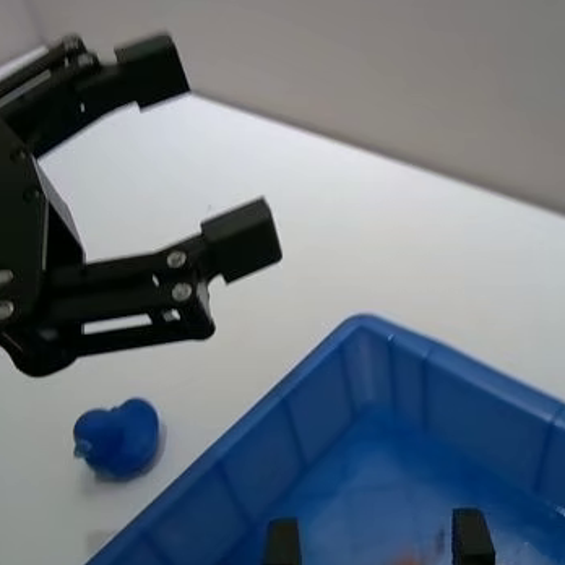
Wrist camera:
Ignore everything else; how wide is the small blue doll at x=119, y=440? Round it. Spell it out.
Five centimetres.
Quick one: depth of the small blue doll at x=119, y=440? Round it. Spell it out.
Thirty-eight centimetres.
